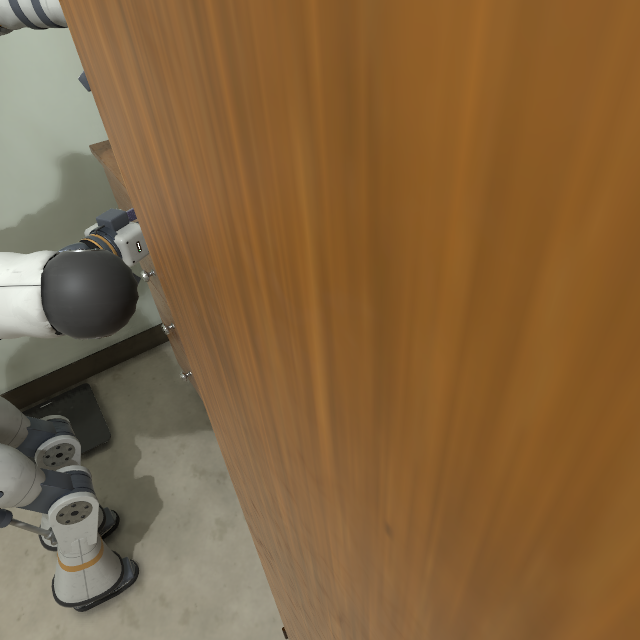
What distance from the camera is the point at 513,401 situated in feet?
0.318

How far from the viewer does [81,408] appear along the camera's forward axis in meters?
1.687

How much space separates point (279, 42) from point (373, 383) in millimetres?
93

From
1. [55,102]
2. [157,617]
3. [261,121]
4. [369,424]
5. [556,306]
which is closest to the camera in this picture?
[556,306]

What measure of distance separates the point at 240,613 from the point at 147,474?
0.512 m

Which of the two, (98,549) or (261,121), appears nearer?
(261,121)

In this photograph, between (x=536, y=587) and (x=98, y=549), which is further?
(x=98, y=549)

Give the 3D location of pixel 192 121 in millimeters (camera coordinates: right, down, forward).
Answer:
(-48, -74, 184)

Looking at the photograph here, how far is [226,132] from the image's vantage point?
0.161m

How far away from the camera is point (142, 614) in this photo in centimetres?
121.5

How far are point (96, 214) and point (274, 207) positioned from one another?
5.133 ft

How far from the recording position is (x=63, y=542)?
103.5 centimetres

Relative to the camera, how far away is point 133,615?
121.4 centimetres

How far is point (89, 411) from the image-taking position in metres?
1.675

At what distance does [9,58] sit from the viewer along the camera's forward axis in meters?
1.213

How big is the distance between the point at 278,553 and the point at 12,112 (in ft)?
4.301

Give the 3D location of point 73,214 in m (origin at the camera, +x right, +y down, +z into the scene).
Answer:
(-0.747, -0.320, 1.494)

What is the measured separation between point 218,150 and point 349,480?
142mm

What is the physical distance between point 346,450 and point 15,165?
4.903 ft

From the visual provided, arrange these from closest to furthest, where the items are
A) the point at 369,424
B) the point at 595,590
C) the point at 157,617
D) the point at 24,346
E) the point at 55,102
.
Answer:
1. the point at 595,590
2. the point at 369,424
3. the point at 157,617
4. the point at 55,102
5. the point at 24,346

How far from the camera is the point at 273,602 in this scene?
121.4 centimetres

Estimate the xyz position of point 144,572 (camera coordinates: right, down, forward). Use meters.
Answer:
(-0.459, 0.660, 1.289)

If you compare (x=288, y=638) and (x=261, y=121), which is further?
(x=288, y=638)
